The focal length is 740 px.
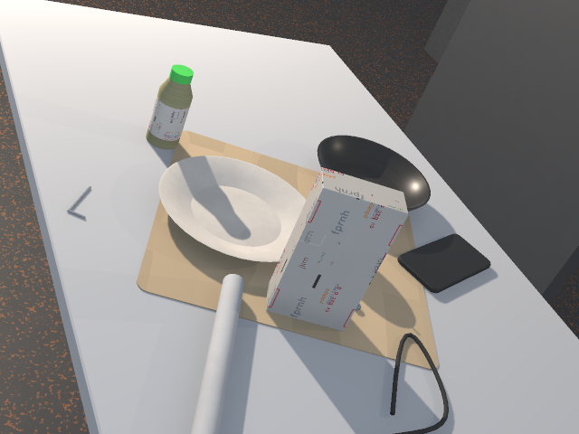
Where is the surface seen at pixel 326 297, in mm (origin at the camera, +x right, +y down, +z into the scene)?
(41, 91, 833)

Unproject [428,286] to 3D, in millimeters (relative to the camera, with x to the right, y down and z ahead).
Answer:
(185, 92, 986)

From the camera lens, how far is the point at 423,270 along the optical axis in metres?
1.006

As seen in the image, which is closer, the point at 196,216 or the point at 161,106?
the point at 196,216

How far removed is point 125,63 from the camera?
1.193 metres

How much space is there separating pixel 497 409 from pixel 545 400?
0.274ft

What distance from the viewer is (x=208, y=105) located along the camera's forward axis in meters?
1.181

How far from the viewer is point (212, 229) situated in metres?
0.923

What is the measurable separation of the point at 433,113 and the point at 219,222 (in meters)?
1.724

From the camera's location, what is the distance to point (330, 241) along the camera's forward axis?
786mm

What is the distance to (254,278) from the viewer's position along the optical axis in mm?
883

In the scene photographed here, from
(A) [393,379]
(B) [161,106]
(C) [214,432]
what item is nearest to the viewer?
(C) [214,432]

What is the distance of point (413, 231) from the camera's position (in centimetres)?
109.8

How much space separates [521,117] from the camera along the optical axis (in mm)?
2190

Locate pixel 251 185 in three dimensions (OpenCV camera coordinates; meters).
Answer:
(-0.053, -0.043, 1.023)

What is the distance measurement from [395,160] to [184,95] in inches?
14.68

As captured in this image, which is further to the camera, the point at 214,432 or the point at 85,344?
the point at 85,344

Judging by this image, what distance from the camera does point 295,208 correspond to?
1.006m

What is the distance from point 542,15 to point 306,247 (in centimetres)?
163.4

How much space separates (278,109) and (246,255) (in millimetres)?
434

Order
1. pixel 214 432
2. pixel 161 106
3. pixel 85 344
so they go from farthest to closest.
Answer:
pixel 161 106
pixel 85 344
pixel 214 432

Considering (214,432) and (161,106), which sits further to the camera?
(161,106)

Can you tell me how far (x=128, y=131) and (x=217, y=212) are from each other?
0.639 ft
